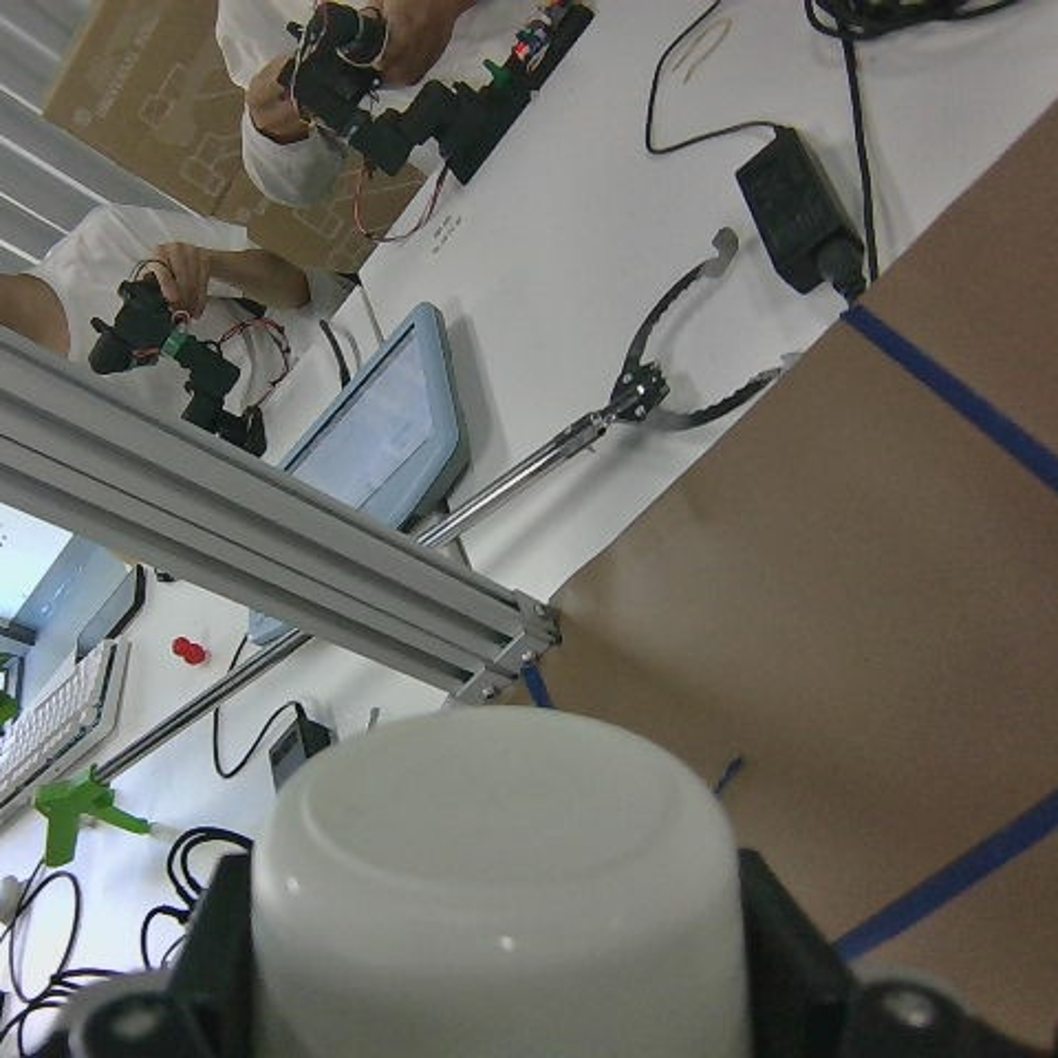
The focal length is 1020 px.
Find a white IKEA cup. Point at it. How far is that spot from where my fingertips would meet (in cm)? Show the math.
Where the fingertips would meet: at (486, 906), depth ≈ 16.0 cm
White IKEA cup: at (490, 882), depth ≈ 11.0 cm
Ahead = object depth - fingertip depth = 11.0 - 16.0 = -5.0 cm
Right of the fingertips ≈ -0.3 cm
Down from the fingertips ≈ -2.1 cm
Straight-line distance = sqrt(ahead^2 + right^2 + down^2) = sqrt((-5.0)^2 + (-0.3)^2 + (-2.1)^2) = 5.4 cm
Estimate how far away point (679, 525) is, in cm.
52.0
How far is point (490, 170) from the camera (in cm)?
100.4
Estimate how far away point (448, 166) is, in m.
1.06
